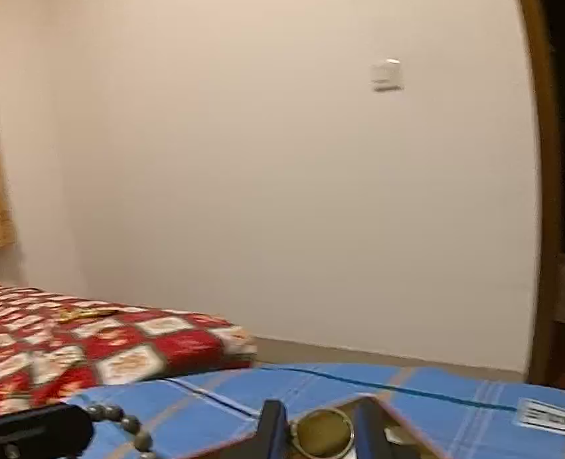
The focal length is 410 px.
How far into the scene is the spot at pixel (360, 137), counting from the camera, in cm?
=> 125.0 cm
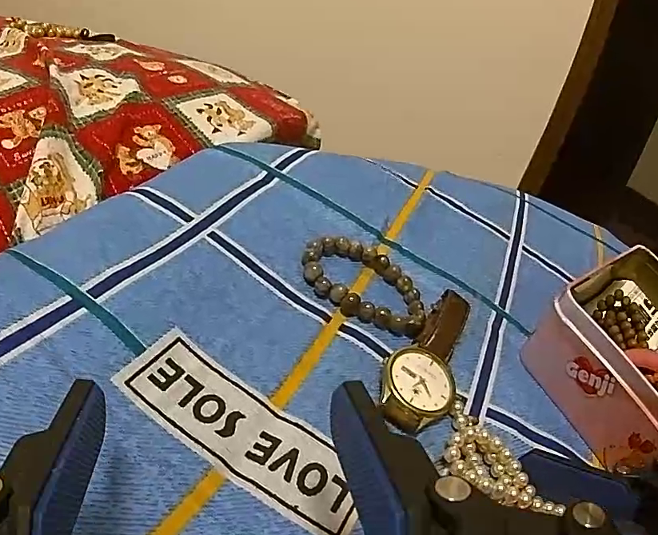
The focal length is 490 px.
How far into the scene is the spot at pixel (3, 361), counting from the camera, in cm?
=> 12.9 cm
